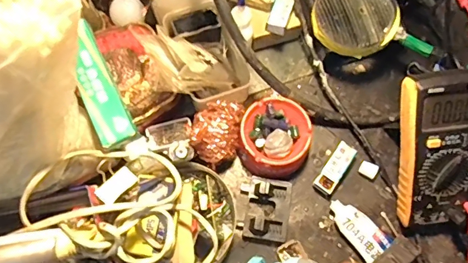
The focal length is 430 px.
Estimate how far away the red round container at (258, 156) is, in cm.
49.8
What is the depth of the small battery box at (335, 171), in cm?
50.4
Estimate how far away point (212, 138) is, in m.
0.460
